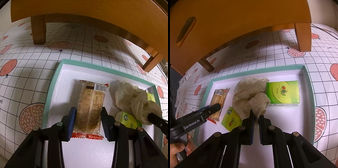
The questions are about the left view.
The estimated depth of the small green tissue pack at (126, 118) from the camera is 11 cm.
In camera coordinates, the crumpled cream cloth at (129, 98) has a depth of 13 cm.
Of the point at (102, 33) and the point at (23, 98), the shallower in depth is the point at (23, 98).
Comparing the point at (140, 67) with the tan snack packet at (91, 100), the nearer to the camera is the tan snack packet at (91, 100).
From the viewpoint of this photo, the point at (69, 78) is 15 cm away.
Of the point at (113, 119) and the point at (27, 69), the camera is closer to the point at (113, 119).
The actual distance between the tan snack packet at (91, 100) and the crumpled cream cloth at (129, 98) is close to 8 cm.
